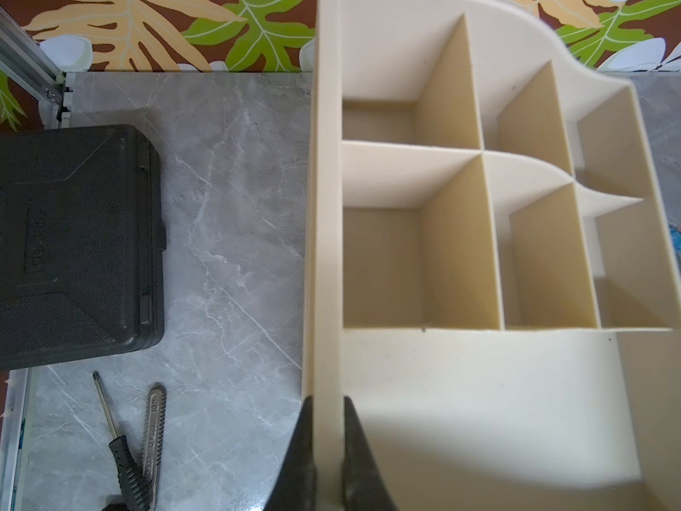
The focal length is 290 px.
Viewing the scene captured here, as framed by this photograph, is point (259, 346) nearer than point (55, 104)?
Yes

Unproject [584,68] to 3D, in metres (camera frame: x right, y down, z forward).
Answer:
(0.133, -0.096, 0.163)

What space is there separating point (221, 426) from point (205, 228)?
219 millimetres

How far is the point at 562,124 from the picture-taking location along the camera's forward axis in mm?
153

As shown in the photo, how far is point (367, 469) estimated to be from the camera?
6.5cm

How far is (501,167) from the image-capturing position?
5.36 inches

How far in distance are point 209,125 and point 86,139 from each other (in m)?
0.140

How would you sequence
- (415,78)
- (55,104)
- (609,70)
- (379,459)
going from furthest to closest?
(609,70)
(55,104)
(415,78)
(379,459)

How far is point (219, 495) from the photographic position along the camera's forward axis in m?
0.304

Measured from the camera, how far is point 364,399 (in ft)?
0.467

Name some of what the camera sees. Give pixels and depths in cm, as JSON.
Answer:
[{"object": "screwdriver", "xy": [113, 429], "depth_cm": 29.7}, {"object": "black plastic case", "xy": [47, 248], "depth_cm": 26.8}]

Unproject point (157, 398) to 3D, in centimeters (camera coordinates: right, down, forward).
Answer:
(-20.4, 14.9, 30.8)

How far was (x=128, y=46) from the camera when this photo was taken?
14.54 inches

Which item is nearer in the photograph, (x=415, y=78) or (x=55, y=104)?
(x=415, y=78)

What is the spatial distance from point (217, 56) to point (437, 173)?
1.357 feet

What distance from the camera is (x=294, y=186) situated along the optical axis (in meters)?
0.382

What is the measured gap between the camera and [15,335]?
250mm

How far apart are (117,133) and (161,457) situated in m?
0.333
